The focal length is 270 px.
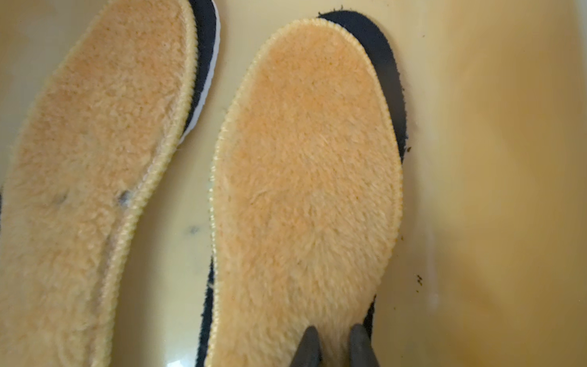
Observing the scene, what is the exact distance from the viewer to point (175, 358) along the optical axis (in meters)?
0.112

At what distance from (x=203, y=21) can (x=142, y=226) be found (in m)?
0.091

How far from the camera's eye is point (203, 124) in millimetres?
133

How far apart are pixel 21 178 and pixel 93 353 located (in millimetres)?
72

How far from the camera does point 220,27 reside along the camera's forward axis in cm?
14.0

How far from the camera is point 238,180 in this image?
0.101m

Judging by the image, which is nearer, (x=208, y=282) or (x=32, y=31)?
(x=208, y=282)

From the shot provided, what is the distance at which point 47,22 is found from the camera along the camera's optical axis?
0.510 feet

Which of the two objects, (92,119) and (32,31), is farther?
(32,31)

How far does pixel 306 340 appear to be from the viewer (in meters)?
0.084

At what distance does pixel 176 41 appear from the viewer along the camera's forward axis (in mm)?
129

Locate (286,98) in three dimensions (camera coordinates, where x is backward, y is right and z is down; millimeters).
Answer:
(-111, -2, -32)

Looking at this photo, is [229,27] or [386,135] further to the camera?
[229,27]

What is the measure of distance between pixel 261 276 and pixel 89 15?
0.161m

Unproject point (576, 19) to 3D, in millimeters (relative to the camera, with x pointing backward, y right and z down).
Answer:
(-57, 69, -38)

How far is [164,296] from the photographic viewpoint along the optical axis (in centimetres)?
11.9
